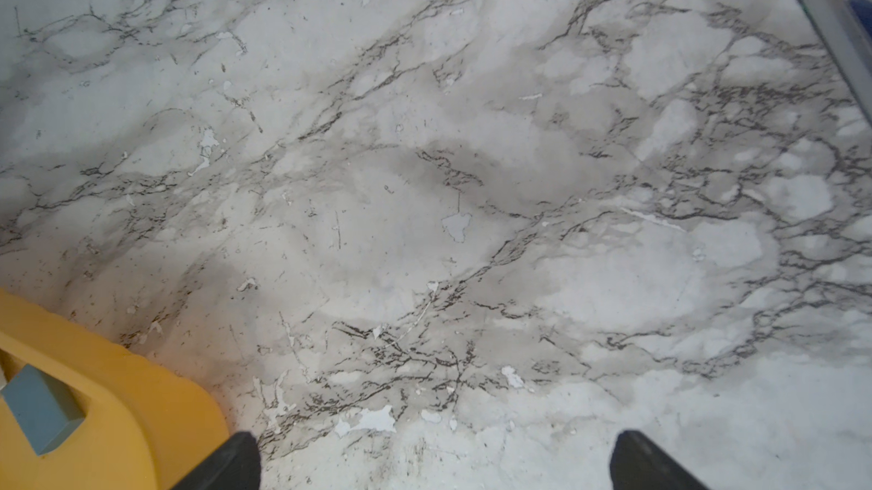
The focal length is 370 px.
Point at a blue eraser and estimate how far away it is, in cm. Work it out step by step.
Position in the image: (39, 397)
Edges: (21, 369), (64, 440)
Size in the image = sqrt((64 - 21)^2 + (440 - 369)^2) = 83 px
Real size ≈ 4.6 cm
Distance = focal length * real size / size in the image = 370 * 4.6 / 83 = 20.5 cm
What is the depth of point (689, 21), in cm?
20.5
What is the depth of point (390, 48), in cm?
22.6
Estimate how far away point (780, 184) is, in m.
0.187
